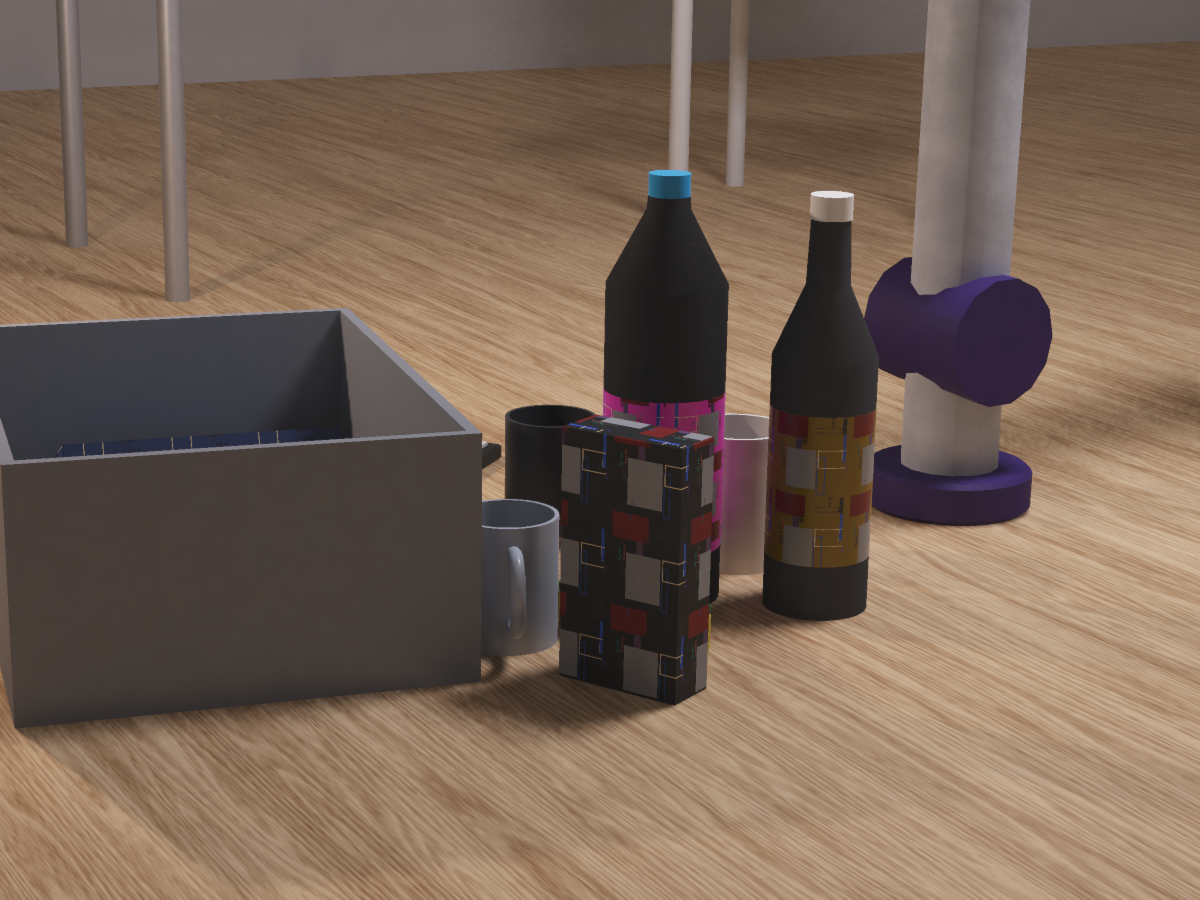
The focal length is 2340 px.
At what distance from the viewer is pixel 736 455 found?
1.75m

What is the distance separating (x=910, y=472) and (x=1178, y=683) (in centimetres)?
40.8

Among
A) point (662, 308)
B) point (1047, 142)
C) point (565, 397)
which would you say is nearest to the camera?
point (662, 308)

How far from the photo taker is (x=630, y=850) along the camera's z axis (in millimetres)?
1298

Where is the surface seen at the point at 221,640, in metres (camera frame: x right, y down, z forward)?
(-0.239, 0.121, 1.479)

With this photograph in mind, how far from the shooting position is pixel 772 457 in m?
1.67

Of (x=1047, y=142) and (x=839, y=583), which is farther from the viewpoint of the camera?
(x=1047, y=142)

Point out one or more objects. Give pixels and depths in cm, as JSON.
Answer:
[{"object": "box", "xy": [635, 557], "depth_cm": 150.1}, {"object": "bottle", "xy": [821, 435], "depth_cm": 163.6}]

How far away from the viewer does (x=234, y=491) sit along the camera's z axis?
145.7 cm

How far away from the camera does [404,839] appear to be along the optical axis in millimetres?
1306

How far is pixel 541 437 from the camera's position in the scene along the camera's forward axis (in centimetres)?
183.1

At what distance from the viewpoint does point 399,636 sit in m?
1.52

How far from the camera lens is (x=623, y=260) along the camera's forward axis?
164.8 cm

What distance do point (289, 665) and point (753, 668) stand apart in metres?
0.31

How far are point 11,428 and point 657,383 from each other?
51.7cm

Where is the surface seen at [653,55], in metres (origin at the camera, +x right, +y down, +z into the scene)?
(0.122, -0.898, 5.325)

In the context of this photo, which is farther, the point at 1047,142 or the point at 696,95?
the point at 696,95

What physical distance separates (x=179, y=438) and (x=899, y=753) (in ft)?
2.04
